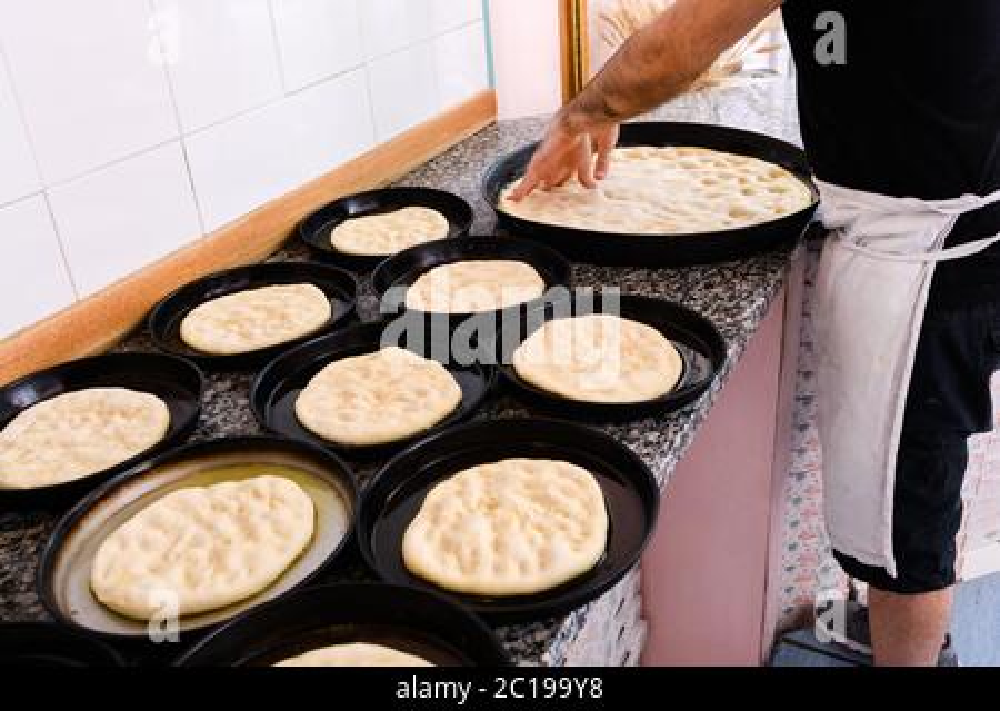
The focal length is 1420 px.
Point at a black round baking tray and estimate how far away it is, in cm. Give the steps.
Pixel: (665, 243)
Endpoints: (496, 212), (816, 194)
Apparent size = sqrt((816 - 496)^2 + (212 - 194)^2) = 321 px
True size: about 47.3 cm
Distance = focal length * true size / apparent size = 1420 * 47.3 / 321 = 209.2 cm
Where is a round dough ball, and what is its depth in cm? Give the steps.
Pixel: (670, 194)
Endpoints: (501, 205), (807, 187)
Apparent size = sqrt((807 - 501)^2 + (205 - 187)^2) = 307 px
True size: about 49.3 cm
Distance = focal length * true size / apparent size = 1420 * 49.3 / 307 = 228.0 cm
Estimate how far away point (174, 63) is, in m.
2.015
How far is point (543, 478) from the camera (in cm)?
170.8
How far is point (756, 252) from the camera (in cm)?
211.7
